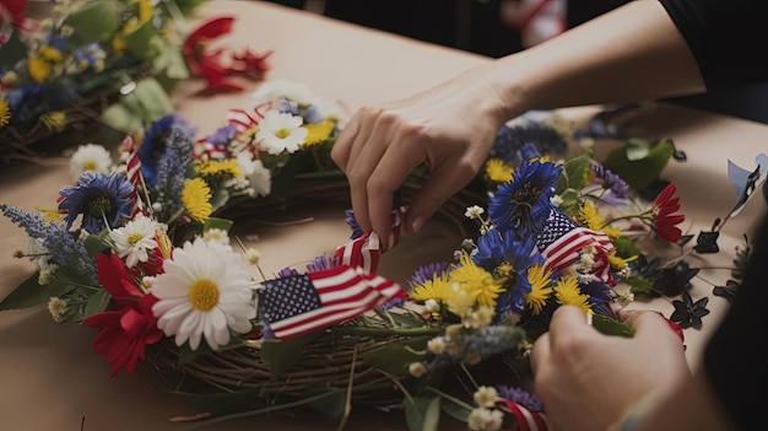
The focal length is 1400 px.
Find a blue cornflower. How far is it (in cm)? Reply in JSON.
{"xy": [508, 267], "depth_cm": 85.1}
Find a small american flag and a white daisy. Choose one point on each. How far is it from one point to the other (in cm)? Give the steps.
Small american flag: at (322, 298), depth ≈ 81.6 cm
White daisy: at (204, 295), depth ≈ 83.8 cm
Difference in the image plane ≈ 7.1 cm
Depth difference = 83.8 − 81.6 = 2.2 cm
Distance = √(difference in the image plane² + depth difference²) = √(7.1² + 2.2²) = 7.4 cm
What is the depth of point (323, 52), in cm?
126.4
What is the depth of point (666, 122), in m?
1.15
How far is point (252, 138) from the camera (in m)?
1.05
